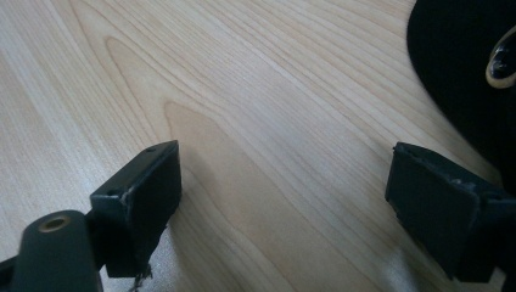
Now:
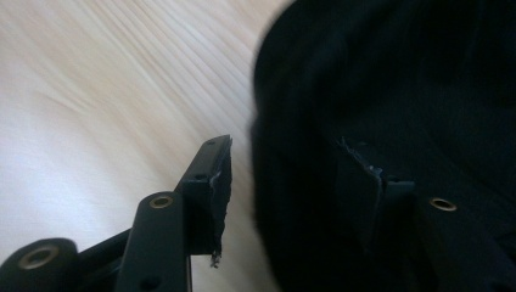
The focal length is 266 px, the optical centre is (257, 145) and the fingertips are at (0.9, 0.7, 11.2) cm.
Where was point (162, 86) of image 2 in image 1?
[307, 84]
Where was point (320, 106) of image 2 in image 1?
out of view
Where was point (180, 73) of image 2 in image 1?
[324, 68]
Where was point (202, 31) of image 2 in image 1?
[331, 19]
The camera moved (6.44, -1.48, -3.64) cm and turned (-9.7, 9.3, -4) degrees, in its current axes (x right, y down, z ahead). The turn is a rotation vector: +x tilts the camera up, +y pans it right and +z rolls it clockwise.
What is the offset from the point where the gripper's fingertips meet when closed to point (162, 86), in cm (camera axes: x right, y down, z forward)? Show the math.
Match in image 1: (307, 84)
Lens distortion: small
Without the rotation = (307, 84) rotated by (9.7, -9.3, 4) degrees = (271, 38)
Shift in x = 271 - 162 = 109 px
Pixels from centre = 271 - 257 = 14 px
Depth = (focal length × move right - pixels from centre × move ahead) / shift = (266 × 6.44 - 14 × (-3.64)) / 109 = (1713.04 - (-50.96)) / 109 = 1764 / 109 = 16.2 cm
Right of the camera = (x - centre x) × depth / focal length = (162 - 257) × 16.2 / 266 = -5.8 cm
Down from the camera = (y - centre y) × depth / focal length = (86 - 145) × 16.2 / 266 = -3.6 cm
From the fingertips = (right, down, depth) - fingertips = (-5.8, -3.6, 16.2) - (0.9, 0.7, 11.2) = (-6.7, -4.3, 5.0) cm
Between the fingers? no
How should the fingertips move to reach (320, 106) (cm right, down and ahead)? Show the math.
Match in image 1: out of view, so can't triangulate
Depth by eye ≈ 16.9 cm
Right of the camera = (x - centre x) × depth / focal length = (320 - 257) × 16.9 / 266 = 4.0 cm
Down from the camera = (y - centre y) × depth / focal length = (106 - 145) × 16.9 / 266 = -2.5 cm
From the fingertips = (right, down, depth) - fingertips = (4.0, -2.5, 16.9) - (0.9, 0.7, 11.2) = (3.1, -3.2, 5.7) cm
Between the fingers? no
